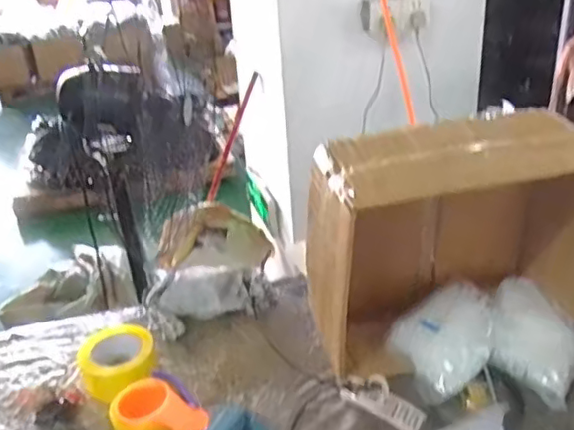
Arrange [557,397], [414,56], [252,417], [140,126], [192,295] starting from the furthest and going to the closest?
[414,56] → [140,126] → [192,295] → [557,397] → [252,417]

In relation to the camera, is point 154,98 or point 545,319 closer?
point 545,319

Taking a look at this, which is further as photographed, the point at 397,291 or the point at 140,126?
the point at 140,126

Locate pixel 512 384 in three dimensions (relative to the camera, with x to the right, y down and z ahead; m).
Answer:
(0.335, 0.252, 0.902)

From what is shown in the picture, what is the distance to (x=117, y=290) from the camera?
2204mm

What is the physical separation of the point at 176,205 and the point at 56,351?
53.3 cm

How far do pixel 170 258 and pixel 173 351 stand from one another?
949 millimetres

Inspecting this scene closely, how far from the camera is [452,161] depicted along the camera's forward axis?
818mm

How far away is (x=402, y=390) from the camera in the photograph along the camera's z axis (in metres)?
0.896

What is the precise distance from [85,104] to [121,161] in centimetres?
16.6

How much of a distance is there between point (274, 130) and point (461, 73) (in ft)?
1.940

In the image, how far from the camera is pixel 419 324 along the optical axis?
3.145 feet

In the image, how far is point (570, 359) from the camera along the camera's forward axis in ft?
2.955

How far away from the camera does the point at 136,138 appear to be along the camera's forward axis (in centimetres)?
132.7

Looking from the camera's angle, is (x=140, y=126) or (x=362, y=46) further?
(x=362, y=46)

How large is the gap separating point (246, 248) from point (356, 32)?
2.603ft

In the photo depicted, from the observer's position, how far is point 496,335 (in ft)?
3.095

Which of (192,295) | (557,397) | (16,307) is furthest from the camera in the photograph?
(16,307)

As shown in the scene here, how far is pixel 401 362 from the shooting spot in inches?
36.87

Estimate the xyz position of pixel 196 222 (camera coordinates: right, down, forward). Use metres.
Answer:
(-0.308, 0.025, 2.060)

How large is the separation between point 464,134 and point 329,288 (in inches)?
11.66

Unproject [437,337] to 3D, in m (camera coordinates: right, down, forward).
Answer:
(0.222, 0.181, 0.895)

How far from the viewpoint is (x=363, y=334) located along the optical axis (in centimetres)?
102.3
